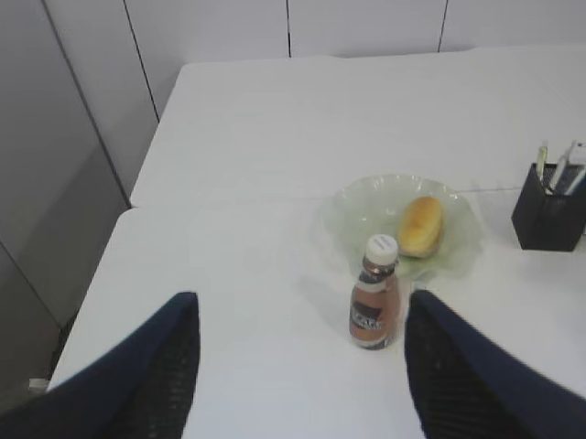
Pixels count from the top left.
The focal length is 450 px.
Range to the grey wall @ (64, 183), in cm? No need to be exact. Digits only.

126

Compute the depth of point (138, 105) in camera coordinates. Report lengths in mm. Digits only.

1294

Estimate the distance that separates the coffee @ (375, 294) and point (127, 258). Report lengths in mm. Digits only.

404

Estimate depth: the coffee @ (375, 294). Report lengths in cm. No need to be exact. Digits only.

49

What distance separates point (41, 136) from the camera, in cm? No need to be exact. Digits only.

115

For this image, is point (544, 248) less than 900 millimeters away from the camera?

yes

